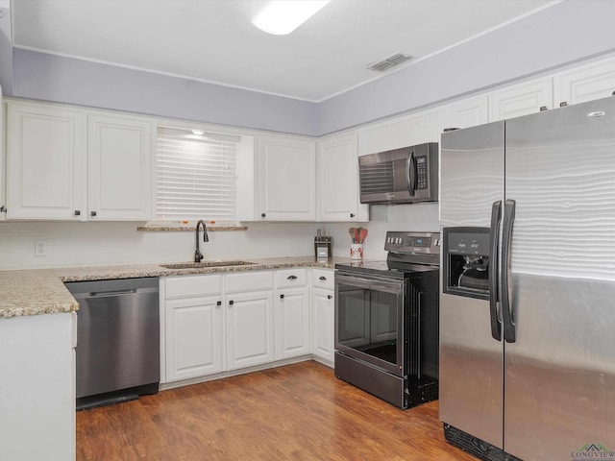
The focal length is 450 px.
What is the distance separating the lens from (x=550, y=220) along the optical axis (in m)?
1.95

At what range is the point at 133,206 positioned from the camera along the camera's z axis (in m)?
3.40

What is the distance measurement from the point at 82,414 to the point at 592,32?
3.61 m

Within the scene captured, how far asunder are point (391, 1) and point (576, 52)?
99 cm

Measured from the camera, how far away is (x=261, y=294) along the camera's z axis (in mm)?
3662

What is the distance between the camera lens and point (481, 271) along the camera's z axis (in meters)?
2.29

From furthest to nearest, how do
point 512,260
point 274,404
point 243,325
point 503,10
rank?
point 243,325 → point 274,404 → point 503,10 → point 512,260

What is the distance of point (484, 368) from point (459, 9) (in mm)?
1916

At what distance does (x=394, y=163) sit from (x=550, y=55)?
122 cm

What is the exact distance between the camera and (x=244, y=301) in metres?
3.57

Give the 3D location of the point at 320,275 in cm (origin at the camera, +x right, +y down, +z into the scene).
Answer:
(11, 37, 378)

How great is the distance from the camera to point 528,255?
79.6 inches

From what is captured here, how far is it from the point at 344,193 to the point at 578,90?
196cm

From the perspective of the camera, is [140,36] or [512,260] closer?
[512,260]

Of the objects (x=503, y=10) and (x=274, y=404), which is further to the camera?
(x=274, y=404)

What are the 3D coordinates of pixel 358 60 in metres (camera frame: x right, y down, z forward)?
(0.37, -1.23, 3.27)

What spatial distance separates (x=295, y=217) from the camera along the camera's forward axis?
4.17m

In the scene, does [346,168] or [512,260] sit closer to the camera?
[512,260]

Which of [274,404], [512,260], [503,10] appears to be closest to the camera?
[512,260]

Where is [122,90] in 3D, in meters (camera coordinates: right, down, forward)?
(-1.37, -1.03, 3.36)

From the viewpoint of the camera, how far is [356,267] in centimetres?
329

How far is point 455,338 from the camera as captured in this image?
2.39 m

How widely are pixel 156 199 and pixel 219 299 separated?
3.00ft
